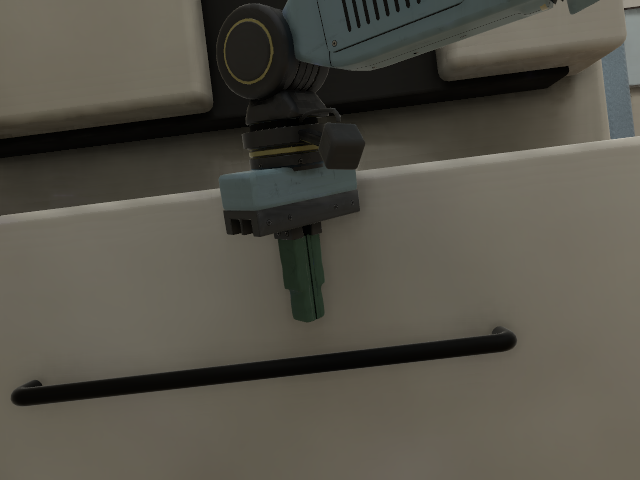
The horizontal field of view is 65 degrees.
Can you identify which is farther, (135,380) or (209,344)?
(209,344)

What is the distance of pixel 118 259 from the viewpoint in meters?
0.493

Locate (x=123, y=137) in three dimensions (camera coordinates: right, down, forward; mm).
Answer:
(-258, -135, 658)

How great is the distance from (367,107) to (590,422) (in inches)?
17.24

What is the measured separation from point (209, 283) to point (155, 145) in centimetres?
28.5

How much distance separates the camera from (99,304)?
0.494 meters

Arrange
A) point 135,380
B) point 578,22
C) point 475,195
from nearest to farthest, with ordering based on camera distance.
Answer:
point 135,380 → point 475,195 → point 578,22

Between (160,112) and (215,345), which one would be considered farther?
(160,112)

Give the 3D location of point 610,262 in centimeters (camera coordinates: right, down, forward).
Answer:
(27.9, 2.2, 48.0)

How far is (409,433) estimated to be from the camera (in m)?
0.487

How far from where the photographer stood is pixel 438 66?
1.999ft

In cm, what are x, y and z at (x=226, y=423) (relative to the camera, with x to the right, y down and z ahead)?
(-9.2, 18.0, 49.2)

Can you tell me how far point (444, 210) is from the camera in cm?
48.4

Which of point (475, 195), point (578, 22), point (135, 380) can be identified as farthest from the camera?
point (578, 22)

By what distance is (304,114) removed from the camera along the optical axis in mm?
373

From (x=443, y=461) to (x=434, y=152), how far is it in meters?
0.385

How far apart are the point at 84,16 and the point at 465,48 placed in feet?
1.407

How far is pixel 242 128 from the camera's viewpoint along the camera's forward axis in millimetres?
682

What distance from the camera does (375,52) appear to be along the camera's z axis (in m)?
0.331

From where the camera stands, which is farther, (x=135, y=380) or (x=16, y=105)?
(x=16, y=105)

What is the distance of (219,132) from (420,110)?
0.900 ft

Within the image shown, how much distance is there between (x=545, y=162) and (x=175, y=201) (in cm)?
36.1

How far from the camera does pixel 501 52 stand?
55.4 centimetres
